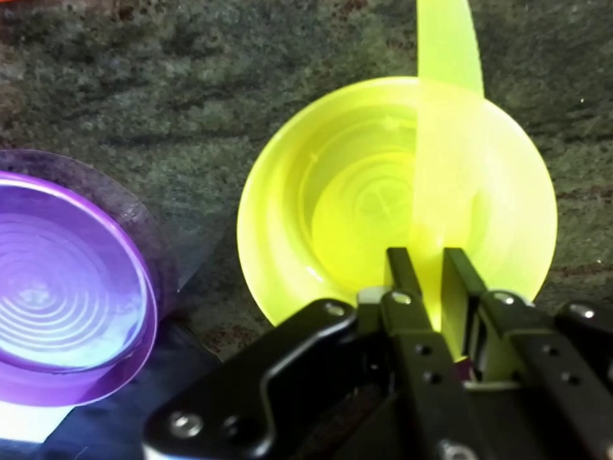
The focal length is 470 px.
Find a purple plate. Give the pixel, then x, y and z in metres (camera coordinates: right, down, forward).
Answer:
[39,288], at (-0.186, 0.041, 0.342)

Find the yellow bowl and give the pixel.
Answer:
[274,210]

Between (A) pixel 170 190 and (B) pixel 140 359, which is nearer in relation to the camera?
(A) pixel 170 190

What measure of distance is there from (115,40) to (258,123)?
91 millimetres

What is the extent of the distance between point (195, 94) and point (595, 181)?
26.0 centimetres

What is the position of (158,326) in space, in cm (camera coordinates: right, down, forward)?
(-10.8, 7.1, 35.3)

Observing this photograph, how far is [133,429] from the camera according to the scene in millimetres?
398

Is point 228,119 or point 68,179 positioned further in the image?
point 68,179

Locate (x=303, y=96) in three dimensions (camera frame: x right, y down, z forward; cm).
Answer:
(-0.1, -8.0, 28.2)

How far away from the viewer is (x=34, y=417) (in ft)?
1.336

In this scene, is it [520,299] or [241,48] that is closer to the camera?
[520,299]

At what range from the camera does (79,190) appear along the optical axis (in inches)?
12.37

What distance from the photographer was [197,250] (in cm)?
32.9

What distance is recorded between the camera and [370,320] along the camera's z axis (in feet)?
0.408

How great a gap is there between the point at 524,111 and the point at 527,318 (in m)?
0.205

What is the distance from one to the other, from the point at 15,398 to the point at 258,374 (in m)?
0.353

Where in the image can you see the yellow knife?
(449,57)

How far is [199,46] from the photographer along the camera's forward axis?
27.4cm

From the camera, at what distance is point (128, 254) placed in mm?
320

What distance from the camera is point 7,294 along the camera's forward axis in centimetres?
34.6
